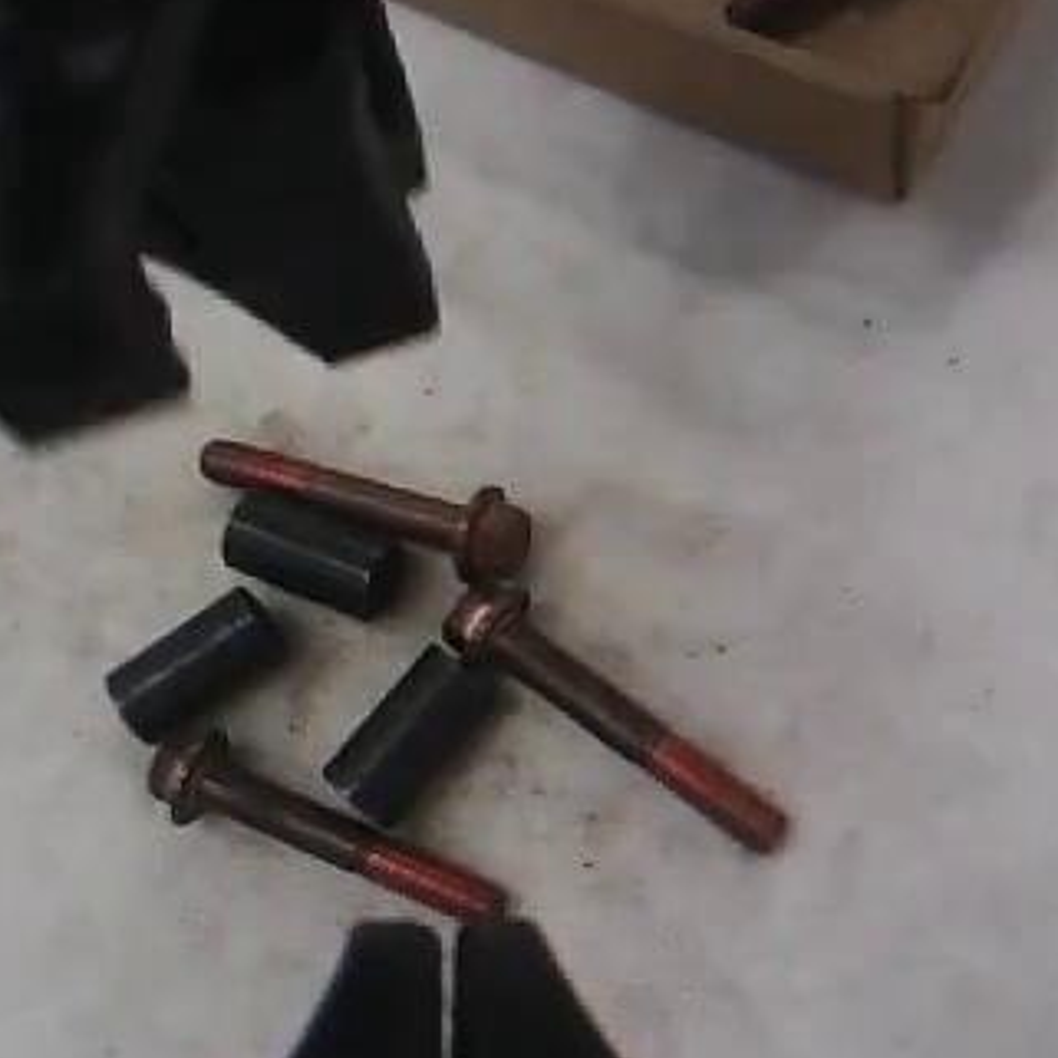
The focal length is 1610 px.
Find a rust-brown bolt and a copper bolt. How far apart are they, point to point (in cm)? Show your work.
Rust-brown bolt: pixel (489, 627), depth ≈ 30.7 cm
Copper bolt: pixel (482, 532), depth ≈ 31.0 cm
Difference across the image ≈ 1.8 cm
Depth difference = 31.0 − 30.7 = 0.3 cm
Total distance = √(difference across the image² + depth difference²) = √(1.8² + 0.3²) = 1.8 cm
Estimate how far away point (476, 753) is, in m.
0.317
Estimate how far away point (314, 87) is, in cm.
19.3
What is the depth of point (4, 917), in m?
0.332
